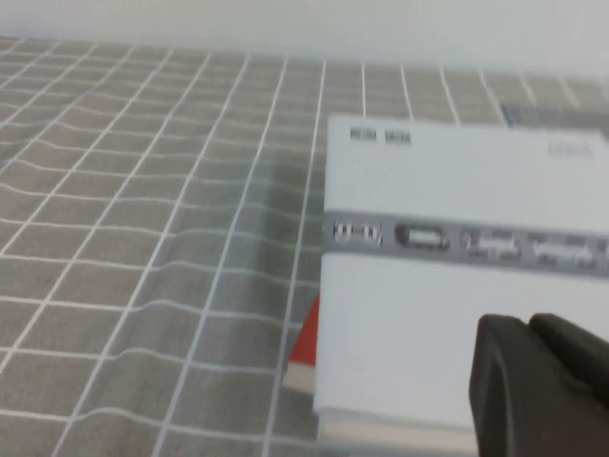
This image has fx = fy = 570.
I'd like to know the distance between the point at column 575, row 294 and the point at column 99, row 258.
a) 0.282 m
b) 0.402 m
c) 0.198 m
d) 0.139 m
a
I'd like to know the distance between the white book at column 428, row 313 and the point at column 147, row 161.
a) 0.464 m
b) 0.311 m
b
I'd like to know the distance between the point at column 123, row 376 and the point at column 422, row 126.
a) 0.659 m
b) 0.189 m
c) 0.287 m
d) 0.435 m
c
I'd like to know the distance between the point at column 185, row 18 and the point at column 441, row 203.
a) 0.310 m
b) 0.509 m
b
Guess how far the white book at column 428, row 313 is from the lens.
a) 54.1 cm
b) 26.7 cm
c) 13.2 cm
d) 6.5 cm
b
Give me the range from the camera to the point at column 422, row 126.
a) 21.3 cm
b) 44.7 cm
b
